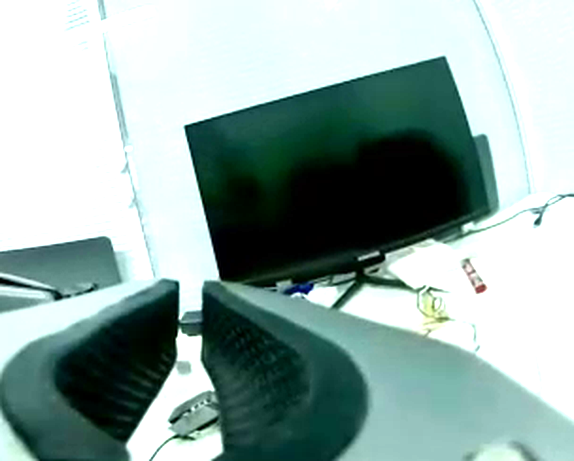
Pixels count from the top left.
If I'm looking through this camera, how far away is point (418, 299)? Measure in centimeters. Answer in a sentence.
Looking through the camera, point (418, 299) is about 62.8 cm away.
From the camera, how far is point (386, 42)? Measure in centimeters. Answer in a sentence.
Point (386, 42) sits 74.9 cm from the camera.
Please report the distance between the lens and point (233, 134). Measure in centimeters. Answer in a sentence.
The distance from the camera to point (233, 134) is 55.7 cm.
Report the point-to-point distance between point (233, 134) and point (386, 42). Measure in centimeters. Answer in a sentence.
The real-world distance between point (233, 134) and point (386, 42) is approximately 57.8 cm.
